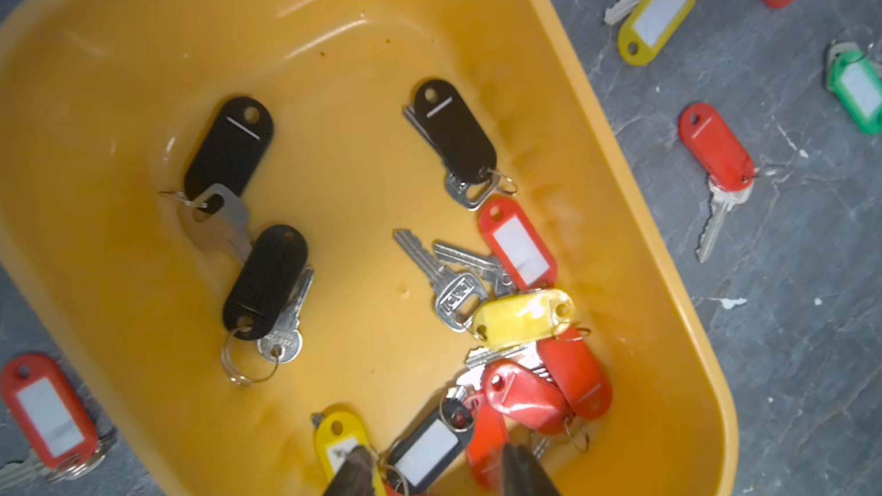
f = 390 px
Query: Report the distance the storage box at <86, 92> lies ahead of the fingertips along the gripper's heading.
Result: 6.5cm or so.
Query: Is my end effector aligned on the keys at <522, 392> inside 3cm? Write 1 for yes and 0 for no.
Result: 0
Query: What advance is still needed to bring the fingertips level with the keys at <522, 392>?
Result: 7.3cm.
